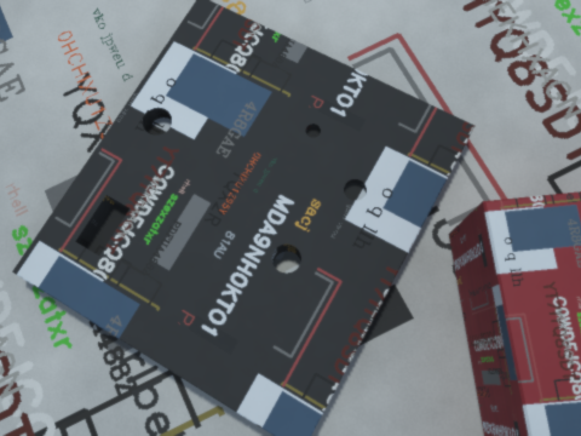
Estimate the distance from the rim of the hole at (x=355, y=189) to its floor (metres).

0.005 m

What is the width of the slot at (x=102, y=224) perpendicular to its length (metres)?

0.013 m

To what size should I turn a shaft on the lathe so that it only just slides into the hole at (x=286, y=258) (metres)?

0.012 m

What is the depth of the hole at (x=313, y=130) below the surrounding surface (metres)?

0.005 m

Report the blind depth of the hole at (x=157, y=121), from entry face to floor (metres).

0.011 m

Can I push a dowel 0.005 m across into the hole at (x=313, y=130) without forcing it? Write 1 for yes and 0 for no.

1

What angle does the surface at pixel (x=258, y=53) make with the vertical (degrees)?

90 degrees

